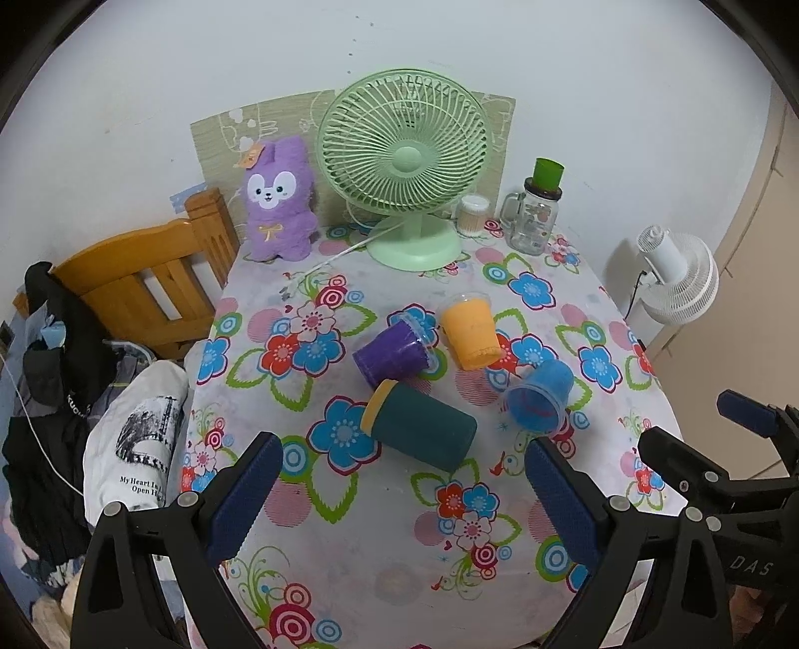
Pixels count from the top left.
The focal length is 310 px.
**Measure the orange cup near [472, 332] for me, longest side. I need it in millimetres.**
91

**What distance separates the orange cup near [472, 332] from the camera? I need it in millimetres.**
361

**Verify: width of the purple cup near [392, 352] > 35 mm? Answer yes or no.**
Yes

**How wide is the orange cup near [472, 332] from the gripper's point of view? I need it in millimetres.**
62

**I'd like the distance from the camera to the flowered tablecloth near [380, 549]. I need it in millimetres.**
263

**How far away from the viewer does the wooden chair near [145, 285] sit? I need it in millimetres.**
573

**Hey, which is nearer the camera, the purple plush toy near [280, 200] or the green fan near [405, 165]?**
green fan

